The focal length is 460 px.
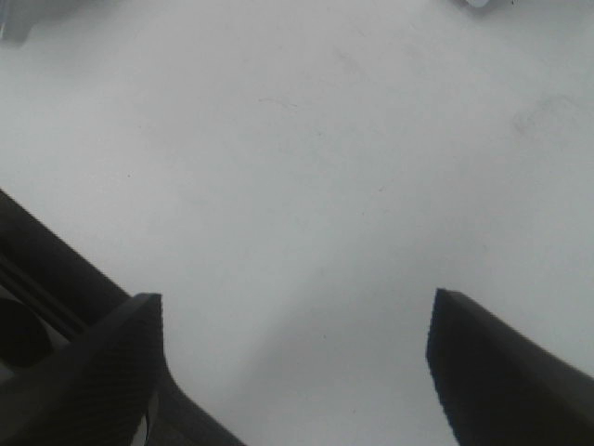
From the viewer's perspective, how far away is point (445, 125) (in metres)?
0.349

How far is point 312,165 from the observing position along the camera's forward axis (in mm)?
329

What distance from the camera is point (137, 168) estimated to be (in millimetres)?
311

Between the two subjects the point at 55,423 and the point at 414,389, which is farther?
the point at 414,389

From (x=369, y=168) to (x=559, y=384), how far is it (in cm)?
26.5

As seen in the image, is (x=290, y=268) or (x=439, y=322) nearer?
(x=439, y=322)

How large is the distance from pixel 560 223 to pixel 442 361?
287mm

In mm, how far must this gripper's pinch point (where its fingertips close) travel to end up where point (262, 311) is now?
193

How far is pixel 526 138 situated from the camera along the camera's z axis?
35.7 centimetres

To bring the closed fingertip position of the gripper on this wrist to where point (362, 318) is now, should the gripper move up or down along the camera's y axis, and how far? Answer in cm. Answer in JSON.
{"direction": "down", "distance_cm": 4.6}

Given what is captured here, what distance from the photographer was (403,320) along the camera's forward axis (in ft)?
1.048

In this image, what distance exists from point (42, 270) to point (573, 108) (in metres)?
0.401

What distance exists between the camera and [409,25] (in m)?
0.359

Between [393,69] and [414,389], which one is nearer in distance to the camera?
[414,389]

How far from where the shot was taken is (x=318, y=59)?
343 millimetres

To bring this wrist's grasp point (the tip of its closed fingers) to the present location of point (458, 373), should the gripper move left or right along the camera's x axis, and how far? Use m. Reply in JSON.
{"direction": "right", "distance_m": 0.036}

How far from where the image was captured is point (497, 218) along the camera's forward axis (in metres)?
0.342

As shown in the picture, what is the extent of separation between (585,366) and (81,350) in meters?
0.359

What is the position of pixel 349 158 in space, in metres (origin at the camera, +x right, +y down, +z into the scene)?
(0.038, -0.033, 0.334)

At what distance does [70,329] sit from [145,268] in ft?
0.188

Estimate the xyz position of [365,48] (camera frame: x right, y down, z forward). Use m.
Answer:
(0.051, -0.117, 0.350)

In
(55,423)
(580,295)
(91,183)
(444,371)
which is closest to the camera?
(55,423)

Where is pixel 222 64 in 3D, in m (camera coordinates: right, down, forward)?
(-0.053, -0.100, 0.331)

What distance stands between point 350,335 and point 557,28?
0.973 ft

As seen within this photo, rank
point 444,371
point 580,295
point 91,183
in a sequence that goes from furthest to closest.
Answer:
point 580,295, point 91,183, point 444,371

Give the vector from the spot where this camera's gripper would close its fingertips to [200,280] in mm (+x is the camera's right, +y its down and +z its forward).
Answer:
(-64, 18, 185)

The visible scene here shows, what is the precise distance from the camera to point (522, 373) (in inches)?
3.13
